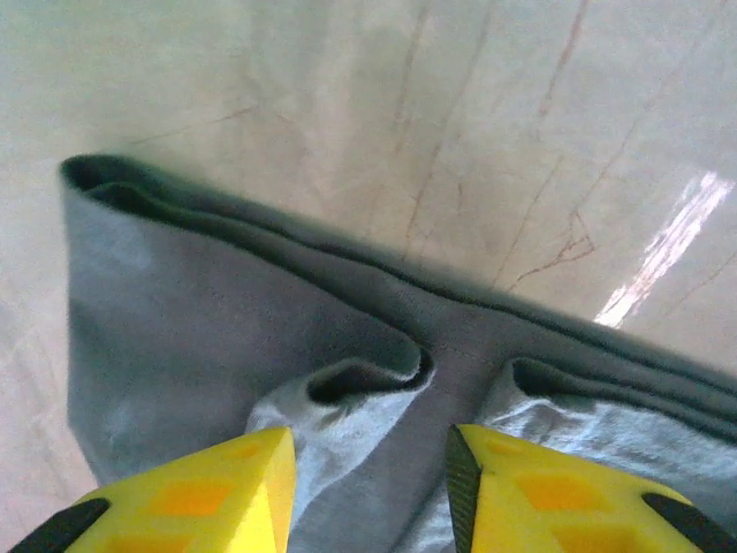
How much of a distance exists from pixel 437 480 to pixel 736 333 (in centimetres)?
8.9

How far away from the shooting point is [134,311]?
0.122m

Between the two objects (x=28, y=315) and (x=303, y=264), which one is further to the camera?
(x=28, y=315)

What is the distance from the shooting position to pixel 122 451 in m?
0.134

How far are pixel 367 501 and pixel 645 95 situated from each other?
14.2cm

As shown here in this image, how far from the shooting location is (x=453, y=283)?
107 millimetres

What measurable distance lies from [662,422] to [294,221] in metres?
0.101

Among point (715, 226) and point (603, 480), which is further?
point (715, 226)

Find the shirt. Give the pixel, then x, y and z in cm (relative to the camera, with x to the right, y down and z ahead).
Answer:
(289, 241), at (-1.7, -0.9, 10.7)

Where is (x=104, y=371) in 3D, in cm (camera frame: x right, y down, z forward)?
(-7.5, 2.7, 13.0)

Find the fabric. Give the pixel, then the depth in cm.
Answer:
[356,380], 10.5 cm

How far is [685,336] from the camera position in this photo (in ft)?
0.334

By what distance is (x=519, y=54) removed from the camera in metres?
0.081

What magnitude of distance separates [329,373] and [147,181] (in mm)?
64

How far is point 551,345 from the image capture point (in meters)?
0.106

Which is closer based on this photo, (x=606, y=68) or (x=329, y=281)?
(x=606, y=68)

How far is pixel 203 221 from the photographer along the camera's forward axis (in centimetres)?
10.8

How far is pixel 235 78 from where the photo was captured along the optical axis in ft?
0.309

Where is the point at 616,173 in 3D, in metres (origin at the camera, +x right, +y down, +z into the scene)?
(0.049, -0.020, 0.087)
